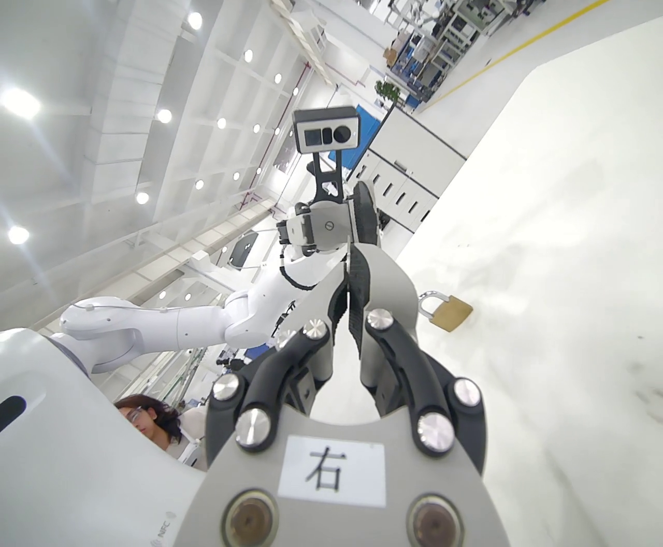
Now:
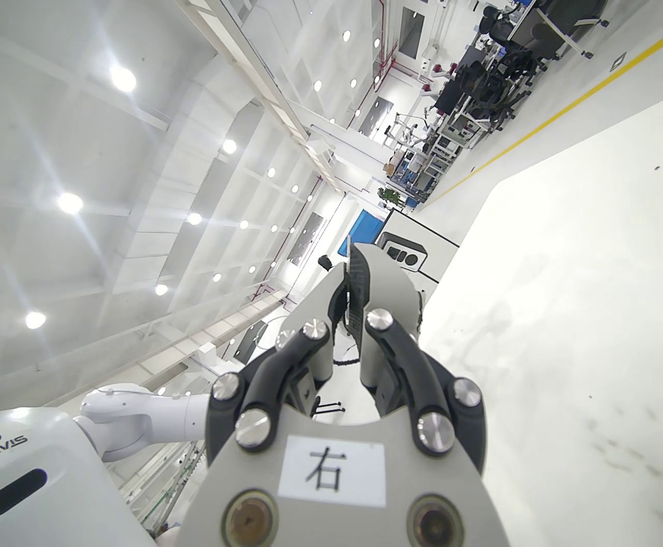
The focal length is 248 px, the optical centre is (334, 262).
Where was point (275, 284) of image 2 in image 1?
[263, 192]
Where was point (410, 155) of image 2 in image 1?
[417, 39]
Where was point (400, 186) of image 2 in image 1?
[402, 79]
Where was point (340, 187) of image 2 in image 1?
[331, 78]
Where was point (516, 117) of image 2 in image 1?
[546, 1]
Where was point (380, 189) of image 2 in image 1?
[378, 83]
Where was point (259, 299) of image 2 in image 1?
[247, 208]
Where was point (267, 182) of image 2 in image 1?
[243, 68]
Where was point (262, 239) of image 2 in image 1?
[244, 141]
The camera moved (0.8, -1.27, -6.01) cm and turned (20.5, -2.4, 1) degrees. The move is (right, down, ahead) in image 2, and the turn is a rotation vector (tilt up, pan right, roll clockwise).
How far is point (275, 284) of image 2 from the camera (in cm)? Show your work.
Match in image 1: (263, 192)
Lens distortion: small
Without the rotation = (263, 192) rotated by (-20.5, 2.4, -1) degrees = (276, 284)
Disparity in x = 276 - 275 = 1 px, too small to triangulate
Depth ≈ 639.5 cm
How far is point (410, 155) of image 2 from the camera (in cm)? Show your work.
Match in image 1: (417, 39)
Lens distortion: too large to triangulate
Depth ≈ 597.3 cm
